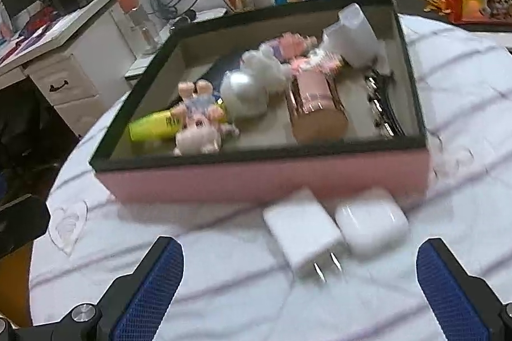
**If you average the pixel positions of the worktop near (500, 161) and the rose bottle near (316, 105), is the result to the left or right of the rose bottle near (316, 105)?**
right

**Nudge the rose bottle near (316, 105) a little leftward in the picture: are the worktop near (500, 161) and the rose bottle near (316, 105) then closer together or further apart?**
further apart

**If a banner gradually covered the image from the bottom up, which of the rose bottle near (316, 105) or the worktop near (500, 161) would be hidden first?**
the worktop

